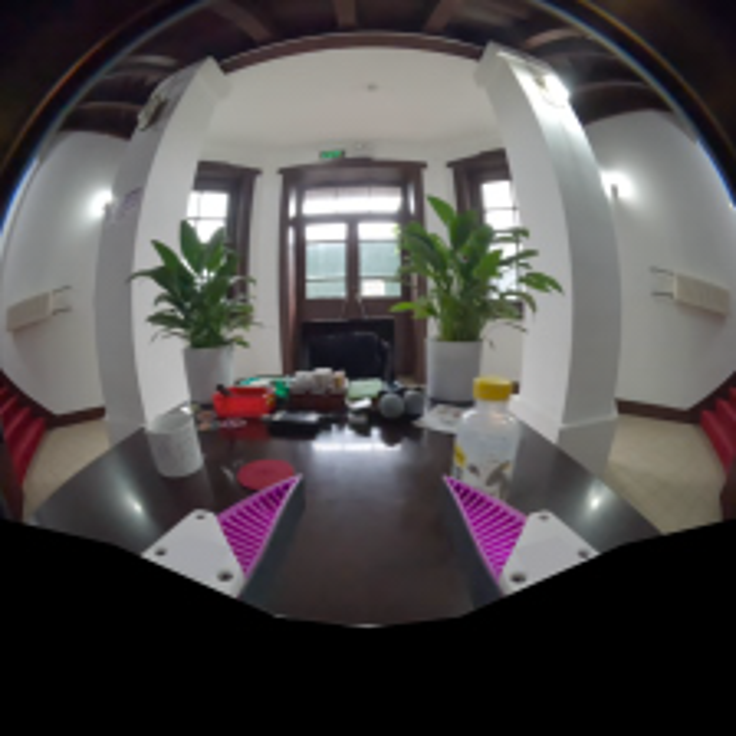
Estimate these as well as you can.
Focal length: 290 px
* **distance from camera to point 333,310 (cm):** 387
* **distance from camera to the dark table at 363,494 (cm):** 35
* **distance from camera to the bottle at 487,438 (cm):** 25
